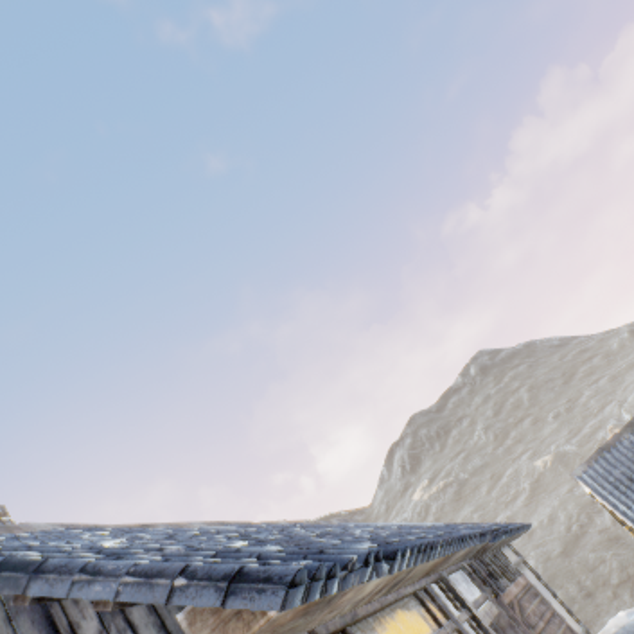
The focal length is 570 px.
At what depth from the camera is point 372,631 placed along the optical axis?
3648 millimetres

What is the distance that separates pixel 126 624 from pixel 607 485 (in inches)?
527

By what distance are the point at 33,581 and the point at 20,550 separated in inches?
39.4

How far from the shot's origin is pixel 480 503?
246 feet

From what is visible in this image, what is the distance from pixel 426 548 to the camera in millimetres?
3719

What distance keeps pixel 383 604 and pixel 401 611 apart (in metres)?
0.40

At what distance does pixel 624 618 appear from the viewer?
14.0 metres

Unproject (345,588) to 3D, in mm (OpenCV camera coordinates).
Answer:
(133, 1211, 2434)

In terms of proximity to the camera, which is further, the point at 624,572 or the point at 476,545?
the point at 624,572

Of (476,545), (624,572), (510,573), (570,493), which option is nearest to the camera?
(476,545)

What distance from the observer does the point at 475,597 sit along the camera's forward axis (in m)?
6.44

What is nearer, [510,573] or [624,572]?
[510,573]

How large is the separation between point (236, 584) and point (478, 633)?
4.42 meters

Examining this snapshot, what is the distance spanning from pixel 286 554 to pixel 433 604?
119 inches

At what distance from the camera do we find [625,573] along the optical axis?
127 feet

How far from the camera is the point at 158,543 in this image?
393cm

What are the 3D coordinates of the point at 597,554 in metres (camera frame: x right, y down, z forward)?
(22.34, 18.92, 42.86)

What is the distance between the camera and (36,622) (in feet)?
9.98

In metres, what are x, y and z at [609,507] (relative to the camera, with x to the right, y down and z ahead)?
(6.93, 4.52, 12.82)

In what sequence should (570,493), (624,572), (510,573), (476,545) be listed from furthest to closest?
(570,493), (624,572), (510,573), (476,545)

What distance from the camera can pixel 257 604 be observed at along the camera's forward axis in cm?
193

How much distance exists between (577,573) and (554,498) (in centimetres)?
1752

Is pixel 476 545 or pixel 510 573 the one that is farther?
pixel 510 573
